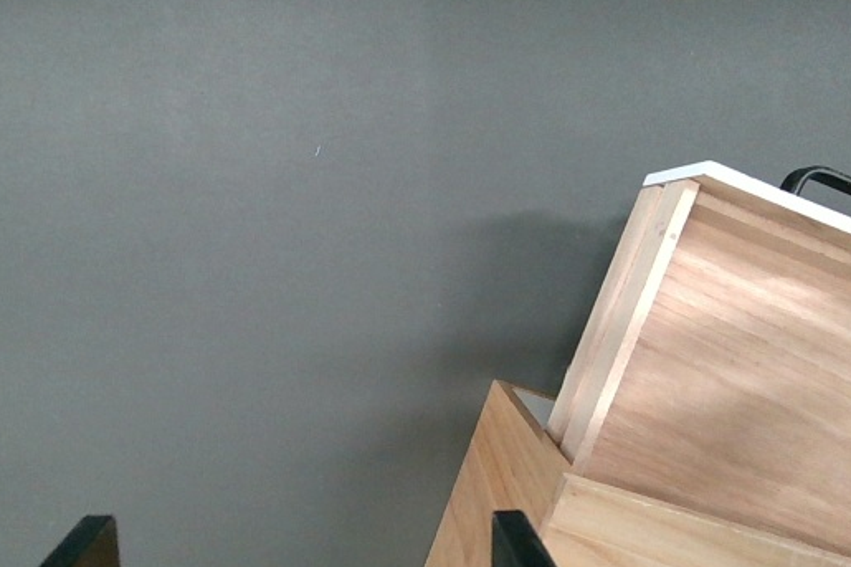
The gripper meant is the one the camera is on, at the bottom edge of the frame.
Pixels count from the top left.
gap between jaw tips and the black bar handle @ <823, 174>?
Approximately 0.436 m.

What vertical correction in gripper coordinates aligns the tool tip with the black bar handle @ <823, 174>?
0.130 m up.

